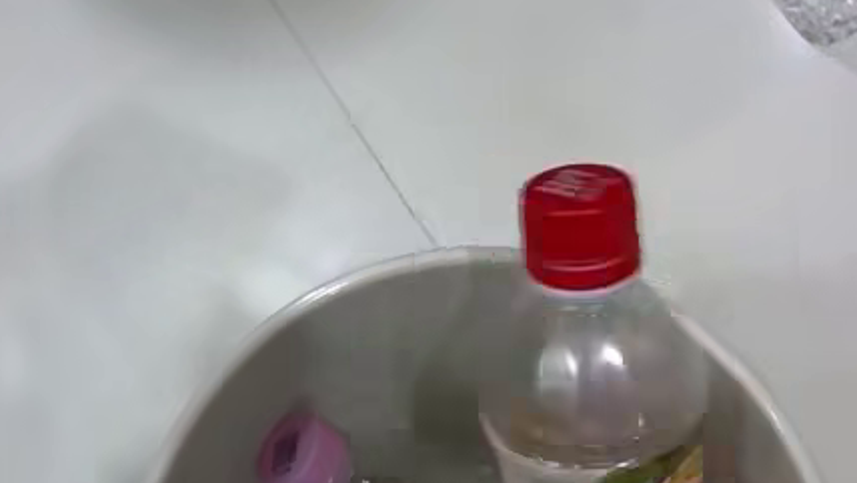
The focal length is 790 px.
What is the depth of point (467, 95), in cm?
56.7
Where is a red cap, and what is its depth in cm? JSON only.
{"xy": [587, 239], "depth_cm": 20.6}
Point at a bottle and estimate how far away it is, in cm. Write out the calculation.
Location: (591, 407)
Opposite edges: (495, 447), (701, 455)
Size in the image = √((701 - 495)² + (455 - 447)²) = 206 px
Physical size ≈ 6.1 cm
Depth = focal length · physical size / size in the image = 790 · 6.1 / 206 = 23.4 cm
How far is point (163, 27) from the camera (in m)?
0.589
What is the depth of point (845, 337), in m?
0.493
